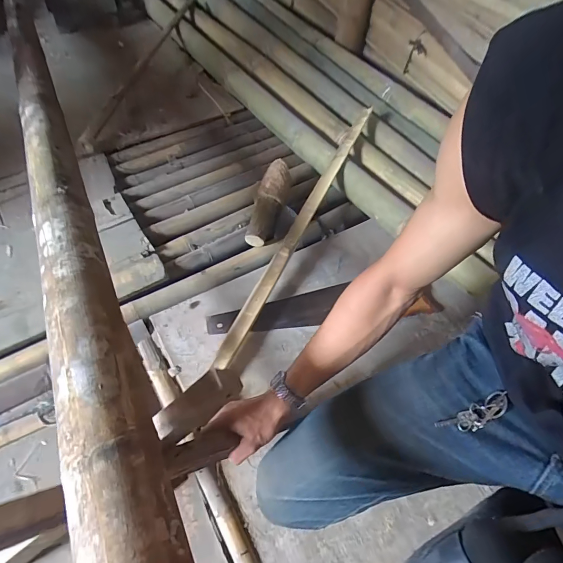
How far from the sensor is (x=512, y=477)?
1.326ft

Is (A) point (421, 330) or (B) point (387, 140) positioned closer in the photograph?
(A) point (421, 330)

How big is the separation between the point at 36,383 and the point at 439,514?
0.79m

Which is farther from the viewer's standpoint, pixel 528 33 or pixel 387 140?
pixel 387 140

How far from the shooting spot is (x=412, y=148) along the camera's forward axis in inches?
43.64

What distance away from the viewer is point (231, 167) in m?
1.09

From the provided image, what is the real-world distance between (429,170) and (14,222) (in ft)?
3.76

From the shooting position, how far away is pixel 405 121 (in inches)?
46.26

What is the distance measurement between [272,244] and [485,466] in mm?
662

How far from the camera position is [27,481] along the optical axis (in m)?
0.61

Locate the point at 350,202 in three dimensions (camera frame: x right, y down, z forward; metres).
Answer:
(0.198, -0.227, 1.046)

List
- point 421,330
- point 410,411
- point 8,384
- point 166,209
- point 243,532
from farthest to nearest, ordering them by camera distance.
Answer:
point 166,209, point 421,330, point 8,384, point 243,532, point 410,411

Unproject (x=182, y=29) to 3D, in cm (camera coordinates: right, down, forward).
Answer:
(-42.3, -107.4, 157.8)

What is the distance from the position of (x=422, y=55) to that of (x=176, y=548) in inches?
59.68

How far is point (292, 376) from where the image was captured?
0.53 metres

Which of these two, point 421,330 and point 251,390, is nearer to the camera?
point 251,390

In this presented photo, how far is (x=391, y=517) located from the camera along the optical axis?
0.60 m

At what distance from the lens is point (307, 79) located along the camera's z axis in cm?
121.8

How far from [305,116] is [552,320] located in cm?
101.8

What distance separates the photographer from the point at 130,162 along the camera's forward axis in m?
1.12

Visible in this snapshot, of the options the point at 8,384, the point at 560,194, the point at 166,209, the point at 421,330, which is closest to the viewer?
the point at 560,194

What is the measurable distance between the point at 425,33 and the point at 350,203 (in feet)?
2.34

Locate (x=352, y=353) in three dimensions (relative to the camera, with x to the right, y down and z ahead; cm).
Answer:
(10.3, 10.4, 51.3)
